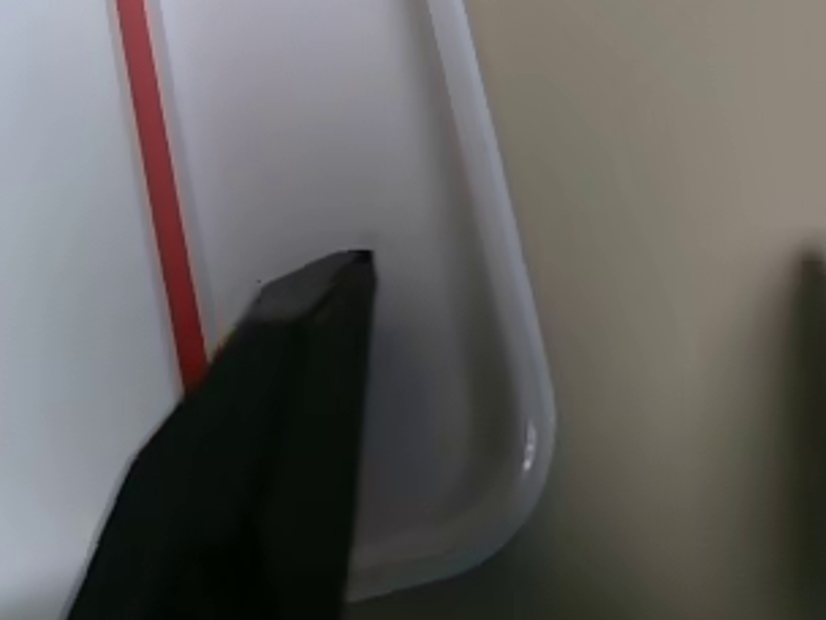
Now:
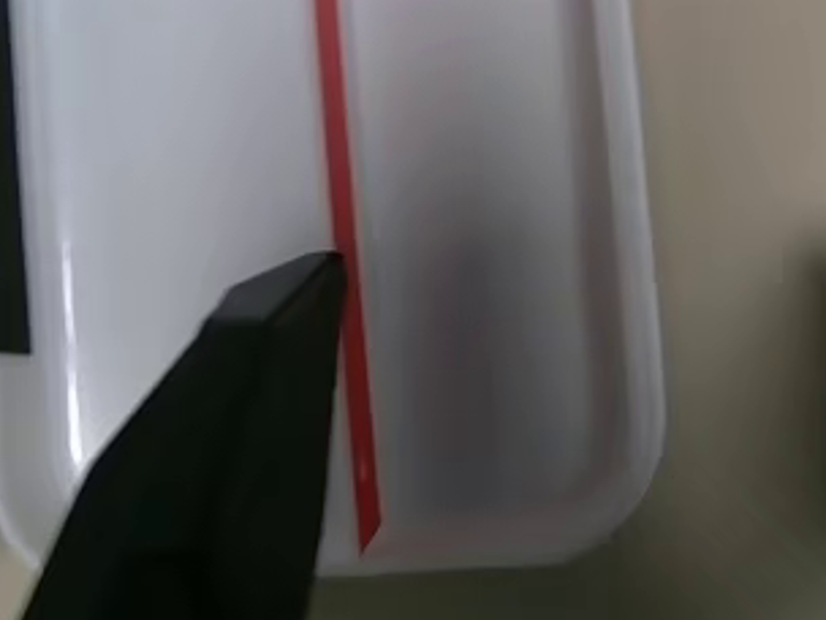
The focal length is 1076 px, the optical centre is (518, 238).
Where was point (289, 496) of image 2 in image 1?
on the gripper
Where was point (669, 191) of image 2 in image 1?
out of view
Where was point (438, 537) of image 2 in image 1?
out of view
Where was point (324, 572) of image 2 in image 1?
out of view
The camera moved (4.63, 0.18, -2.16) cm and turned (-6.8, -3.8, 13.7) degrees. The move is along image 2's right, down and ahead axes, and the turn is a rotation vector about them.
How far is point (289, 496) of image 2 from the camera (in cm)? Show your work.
Match in image 1: it moves with the camera, so can't triangulate
Depth ≈ 9.3 cm
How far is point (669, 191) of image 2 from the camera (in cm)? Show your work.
Match in image 1: out of view, so can't triangulate
Depth ≈ 13.9 cm
